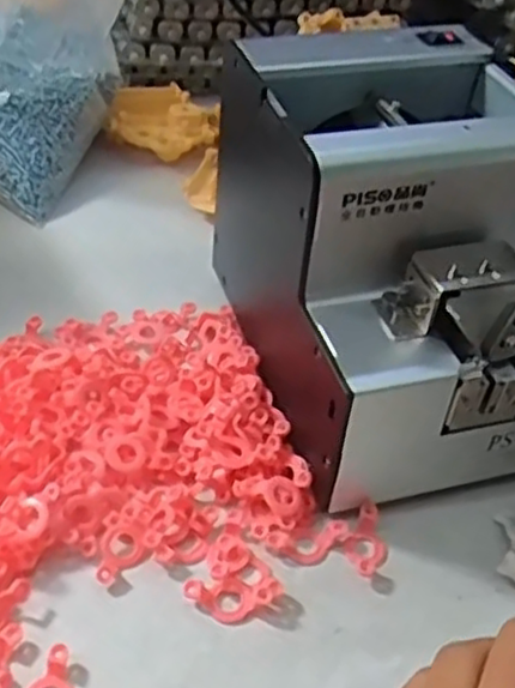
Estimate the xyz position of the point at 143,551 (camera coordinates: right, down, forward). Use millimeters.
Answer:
(-47, 84, 332)

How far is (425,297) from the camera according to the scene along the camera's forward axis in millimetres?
326

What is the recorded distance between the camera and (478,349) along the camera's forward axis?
32.8 cm

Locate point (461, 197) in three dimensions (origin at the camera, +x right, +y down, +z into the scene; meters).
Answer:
(0.083, -0.060, 0.333)

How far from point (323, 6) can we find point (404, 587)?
462 millimetres

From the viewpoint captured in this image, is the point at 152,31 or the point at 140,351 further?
the point at 152,31

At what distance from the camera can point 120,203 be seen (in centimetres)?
53.5

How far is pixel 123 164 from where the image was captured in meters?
0.570

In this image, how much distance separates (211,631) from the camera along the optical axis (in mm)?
318

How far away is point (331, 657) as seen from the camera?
0.313 meters

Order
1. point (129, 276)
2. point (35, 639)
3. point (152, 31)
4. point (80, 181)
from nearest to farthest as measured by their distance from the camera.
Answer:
1. point (35, 639)
2. point (129, 276)
3. point (80, 181)
4. point (152, 31)

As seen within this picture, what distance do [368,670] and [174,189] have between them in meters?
0.331

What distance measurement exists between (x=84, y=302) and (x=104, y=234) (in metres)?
0.058

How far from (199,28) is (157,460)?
0.385m

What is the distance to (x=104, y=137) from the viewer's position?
58.1 centimetres

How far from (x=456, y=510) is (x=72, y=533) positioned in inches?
6.61

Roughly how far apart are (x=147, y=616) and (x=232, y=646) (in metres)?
0.035

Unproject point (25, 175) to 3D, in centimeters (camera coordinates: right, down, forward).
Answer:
(-14.6, -10.6, 50.9)

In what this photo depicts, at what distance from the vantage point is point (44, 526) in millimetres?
330

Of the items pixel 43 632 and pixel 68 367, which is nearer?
pixel 43 632

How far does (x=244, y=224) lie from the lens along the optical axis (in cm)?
43.6

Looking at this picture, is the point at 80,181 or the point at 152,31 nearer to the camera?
the point at 80,181

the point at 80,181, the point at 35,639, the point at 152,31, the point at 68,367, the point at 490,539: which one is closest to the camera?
the point at 35,639
